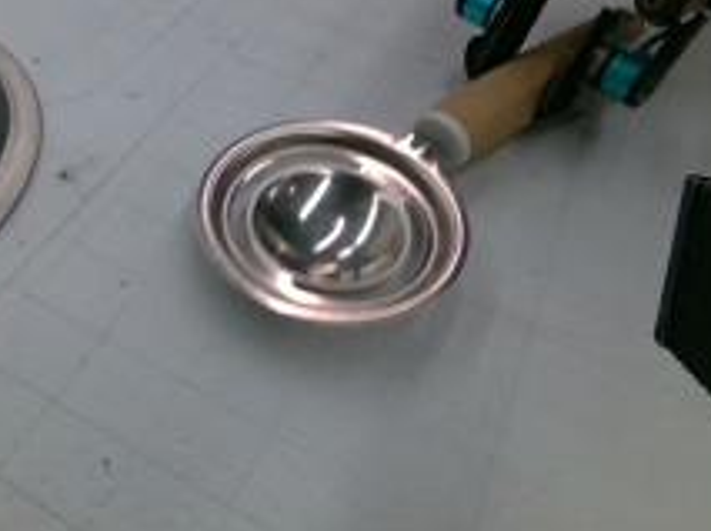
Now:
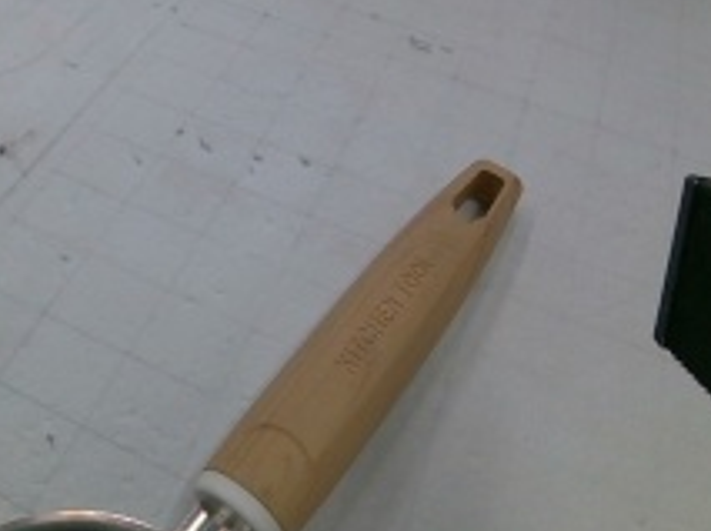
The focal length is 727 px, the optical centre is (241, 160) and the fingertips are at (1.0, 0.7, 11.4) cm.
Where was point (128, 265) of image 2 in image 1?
[184, 294]
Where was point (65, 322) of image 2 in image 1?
[122, 347]
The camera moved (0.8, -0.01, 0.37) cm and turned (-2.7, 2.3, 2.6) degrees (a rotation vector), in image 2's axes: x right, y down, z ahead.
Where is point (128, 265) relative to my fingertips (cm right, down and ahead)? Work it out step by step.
In image 1: (184, 294)
Lens distortion: small
With the camera's turn undone = (184, 294) rotated by (2.7, -2.3, -2.6) degrees = (160, 262)
Disparity in x = 160 - 128 = 32 px
Pixels from centre = 160 - 241 = -81 px
Depth = (focal length * move right - pixels from centre * move ahead) / disparity = (727 * 0.8 - (-81) * 0.37) / 32 = (581.6 - (-29.97)) / 32 = 611.57 / 32 = 19.1 cm
Right of the camera = (x - centre x) * depth / focal length = (128 - 241) * 19.1 / 727 = -3.0 cm
Down from the camera = (y - centre y) * depth / focal length = (265 - 160) * 19.1 / 727 = 2.8 cm
From the fingertips = (right, down, depth) - fingertips = (-3.0, 2.8, 19.1) - (1.0, 0.7, 11.4) = (-4.0, 2.1, 7.7) cm
Would the fingertips close on that exact spot? no
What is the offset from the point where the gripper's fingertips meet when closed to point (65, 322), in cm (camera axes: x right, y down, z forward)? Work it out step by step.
In image 1: (122, 347)
Lens distortion: small
With the camera's turn undone = (122, 347) rotated by (2.7, -2.3, -2.6) degrees = (101, 318)
Disparity in x = 101 - 65 = 36 px
Pixels from centre = 101 - 241 = -140 px
Depth = (focal length * move right - pixels from centre * move ahead) / disparity = (727 * 0.8 - (-140) * 0.37) / 36 = (581.6 - (-51.8)) / 36 = 633.4 / 36 = 17.6 cm
Right of the camera = (x - centre x) * depth / focal length = (65 - 241) * 17.6 / 727 = -4.3 cm
Down from the camera = (y - centre y) * depth / focal length = (322 - 160) * 17.6 / 727 = 3.9 cm
From the fingertips = (right, down, depth) - fingertips = (-4.3, 3.9, 17.6) - (1.0, 0.7, 11.4) = (-5.3, 3.2, 6.2) cm
Would the fingertips close on that exact spot? no
